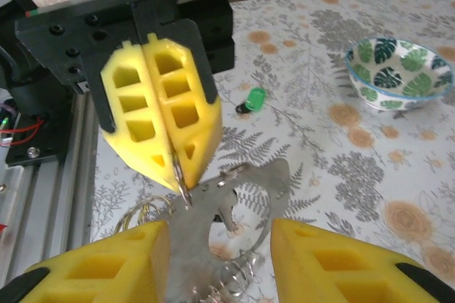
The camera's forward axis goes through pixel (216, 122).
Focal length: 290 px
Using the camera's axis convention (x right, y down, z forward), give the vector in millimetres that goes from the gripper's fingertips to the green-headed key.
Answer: 51, -67, 309
